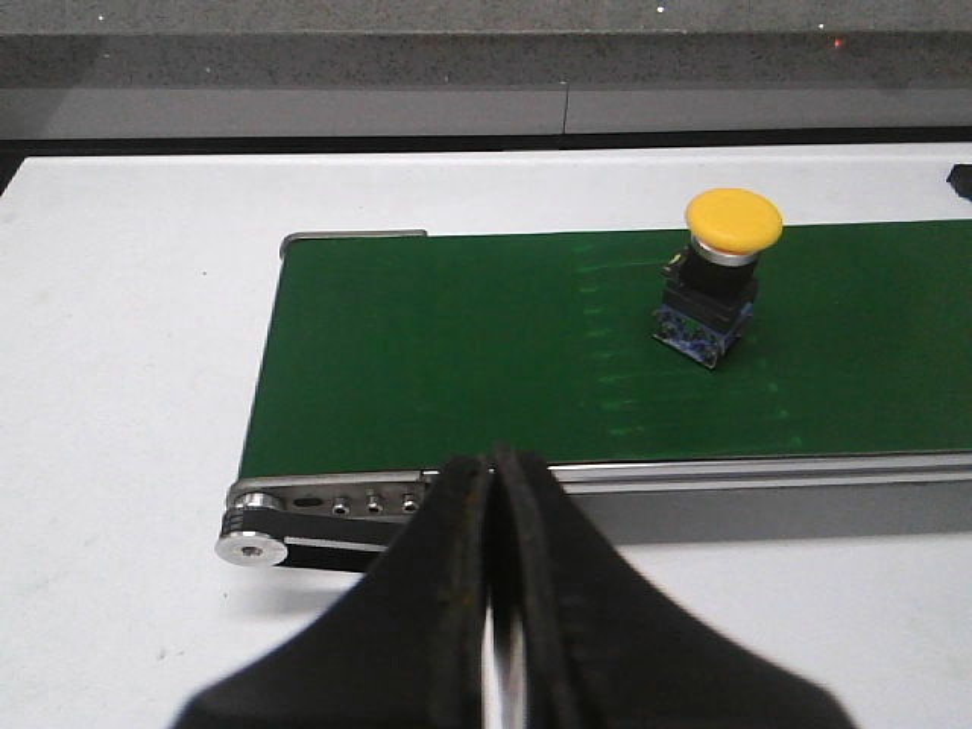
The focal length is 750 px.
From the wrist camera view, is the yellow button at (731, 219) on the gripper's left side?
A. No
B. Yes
A. No
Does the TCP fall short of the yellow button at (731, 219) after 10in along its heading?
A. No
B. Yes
A. No
